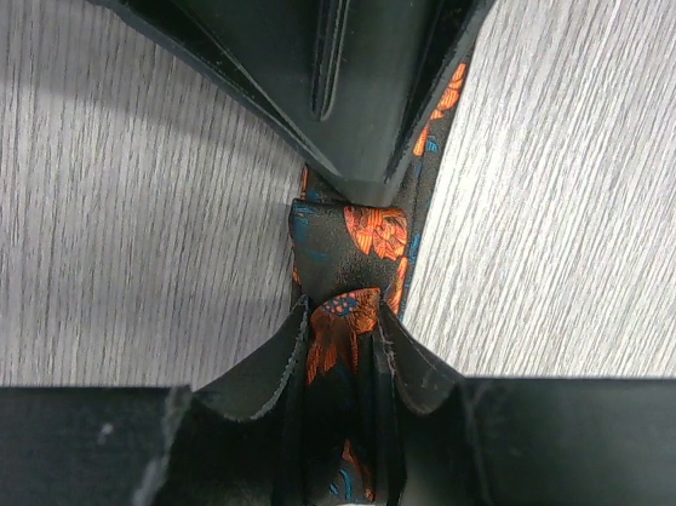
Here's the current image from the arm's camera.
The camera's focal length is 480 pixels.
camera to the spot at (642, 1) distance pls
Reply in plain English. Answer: The distance between the lens and the spot at (642, 1) is 138 millimetres.
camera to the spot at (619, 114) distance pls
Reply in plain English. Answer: The distance between the lens and the spot at (619, 114) is 146 millimetres.
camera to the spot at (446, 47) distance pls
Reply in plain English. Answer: The distance between the lens and the spot at (446, 47) is 78 millimetres.
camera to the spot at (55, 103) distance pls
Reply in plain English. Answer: The distance between the lens and the spot at (55, 103) is 130 millimetres.
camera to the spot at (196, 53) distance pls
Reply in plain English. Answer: The distance between the lens and the spot at (196, 53) is 89 millimetres.
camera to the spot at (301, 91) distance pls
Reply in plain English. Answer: The distance between the lens and the spot at (301, 91) is 97 millimetres.
